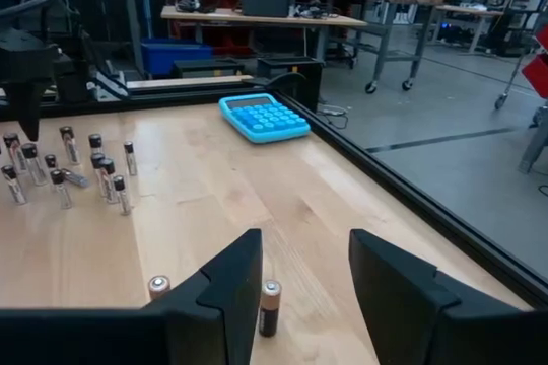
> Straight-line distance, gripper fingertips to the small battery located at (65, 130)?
I'd put it at 40.7 cm.
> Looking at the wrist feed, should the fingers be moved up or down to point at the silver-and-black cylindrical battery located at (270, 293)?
Down, in the image.
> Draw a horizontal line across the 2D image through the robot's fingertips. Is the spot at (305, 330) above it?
No.
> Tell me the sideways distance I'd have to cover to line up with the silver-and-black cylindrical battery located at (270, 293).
About 1.4 cm to the left.
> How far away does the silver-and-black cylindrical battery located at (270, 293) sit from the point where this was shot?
Looks like 21.7 cm.
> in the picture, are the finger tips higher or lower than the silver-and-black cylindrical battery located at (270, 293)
The finger tips are higher in the picture.
